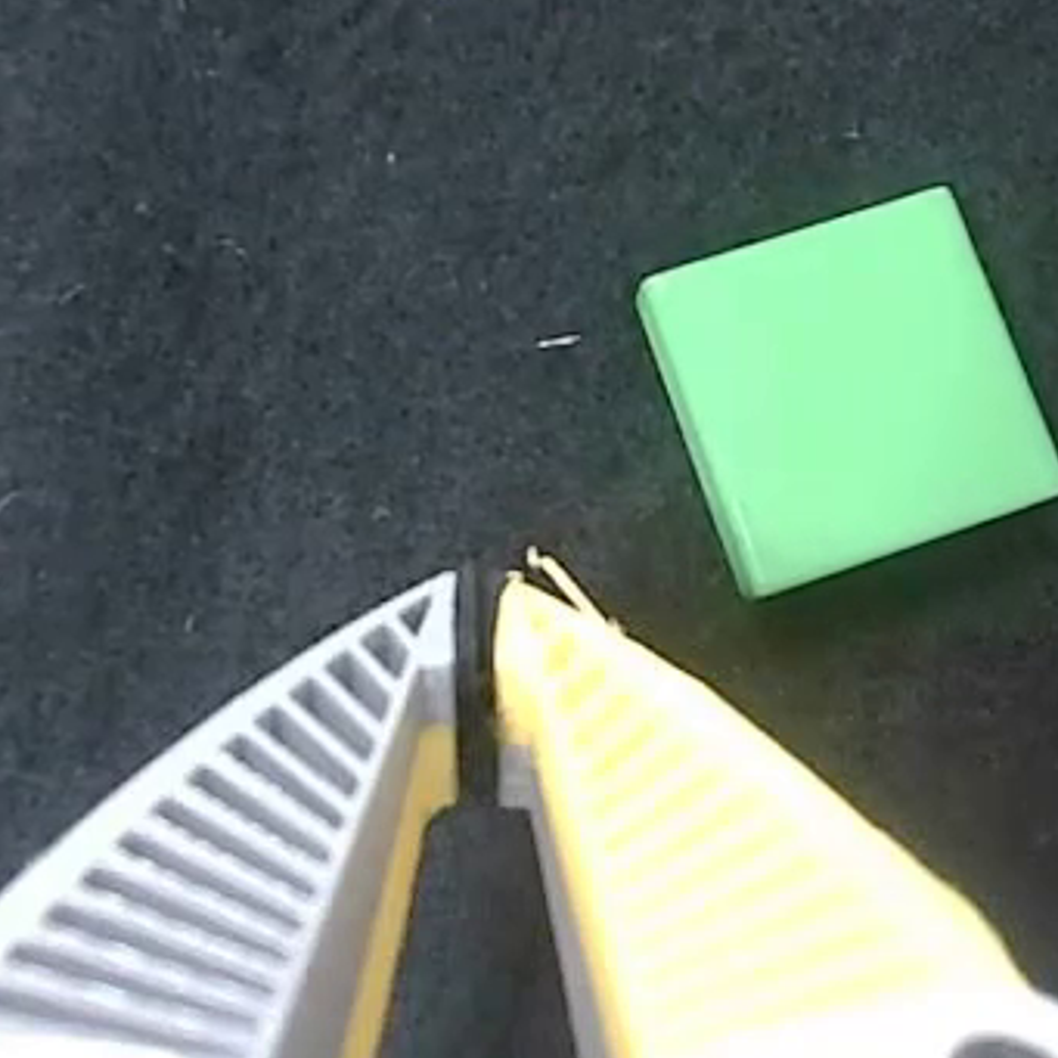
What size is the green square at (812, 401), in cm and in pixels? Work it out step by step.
Real size ≈ 3.5 cm
Edge pixels: (687, 445), (1009, 333)
Size in the image = √((1009 - 687)² + (445 - 333)²) = 341 px
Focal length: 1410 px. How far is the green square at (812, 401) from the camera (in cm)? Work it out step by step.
Depth = focal length × real size / size in the image = 1410 × 3.5 / 341 = 14.5 cm
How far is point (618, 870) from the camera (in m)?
0.10
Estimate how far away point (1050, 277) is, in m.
0.16
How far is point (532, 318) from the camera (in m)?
0.15
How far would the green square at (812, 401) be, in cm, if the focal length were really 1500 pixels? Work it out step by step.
Depth = focal length × real size / size in the image = 1500 × 3.5 / 341 = 15.4 cm
